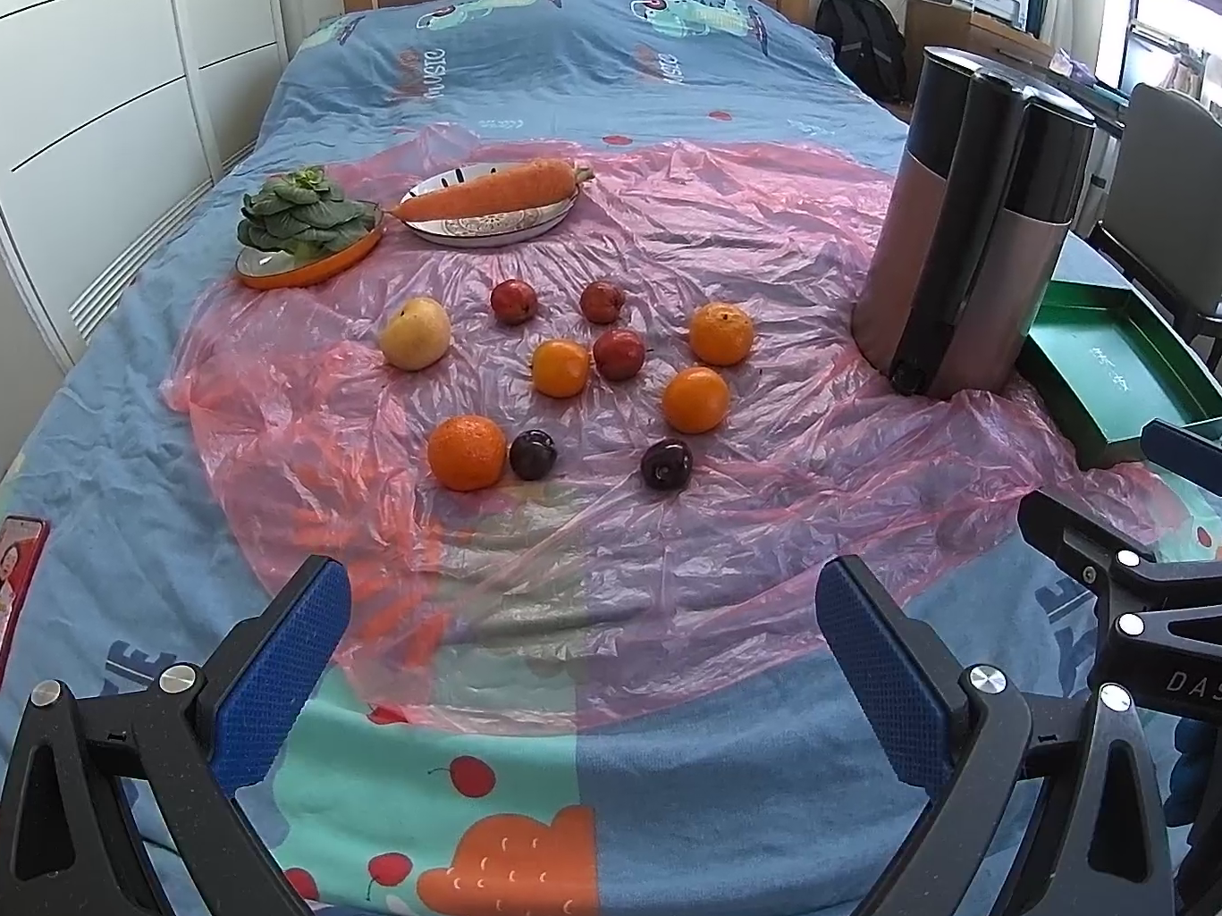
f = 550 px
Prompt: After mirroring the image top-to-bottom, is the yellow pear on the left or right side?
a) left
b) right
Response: a

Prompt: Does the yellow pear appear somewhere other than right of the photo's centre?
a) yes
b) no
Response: a

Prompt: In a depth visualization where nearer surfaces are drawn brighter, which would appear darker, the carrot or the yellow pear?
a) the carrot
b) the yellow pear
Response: a

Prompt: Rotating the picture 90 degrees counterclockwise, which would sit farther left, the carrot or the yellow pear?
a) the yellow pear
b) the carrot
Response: b

